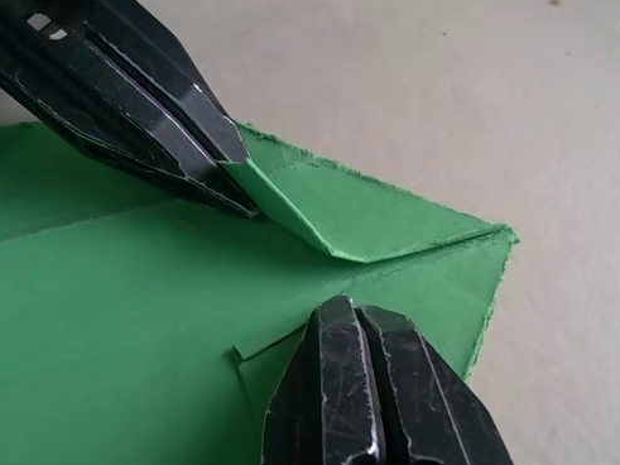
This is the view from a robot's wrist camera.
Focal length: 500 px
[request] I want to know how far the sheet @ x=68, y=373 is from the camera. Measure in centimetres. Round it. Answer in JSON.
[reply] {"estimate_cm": 10}
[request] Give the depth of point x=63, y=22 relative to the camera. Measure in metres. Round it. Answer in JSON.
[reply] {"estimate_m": 0.11}
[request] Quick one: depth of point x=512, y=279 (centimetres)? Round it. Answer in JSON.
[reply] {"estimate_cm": 11}
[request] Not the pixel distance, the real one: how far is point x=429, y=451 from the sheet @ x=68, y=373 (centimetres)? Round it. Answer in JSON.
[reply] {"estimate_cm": 7}
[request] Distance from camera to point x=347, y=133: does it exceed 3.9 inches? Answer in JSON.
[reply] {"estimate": true}
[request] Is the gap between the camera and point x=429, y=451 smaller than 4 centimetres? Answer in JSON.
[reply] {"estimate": false}
